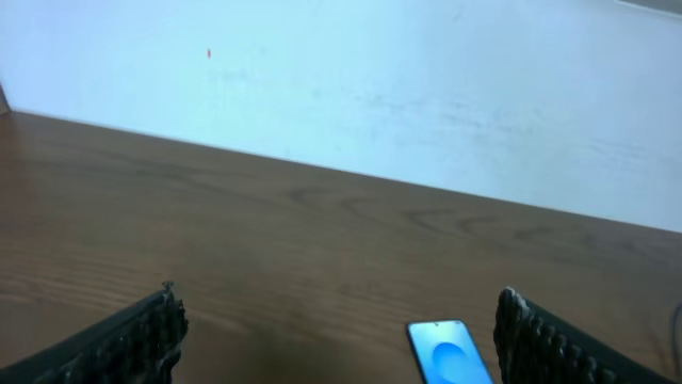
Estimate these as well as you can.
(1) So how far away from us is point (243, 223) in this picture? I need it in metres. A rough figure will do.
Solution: The depth is 0.48m.
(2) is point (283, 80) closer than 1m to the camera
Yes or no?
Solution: yes
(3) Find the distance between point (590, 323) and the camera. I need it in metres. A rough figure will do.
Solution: 0.46m or so.
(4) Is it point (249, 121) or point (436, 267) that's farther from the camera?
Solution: Looks like point (249, 121).
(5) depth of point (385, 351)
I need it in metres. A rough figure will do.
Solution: 0.37m, roughly.
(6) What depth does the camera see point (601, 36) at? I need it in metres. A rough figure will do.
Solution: 0.51m or so.
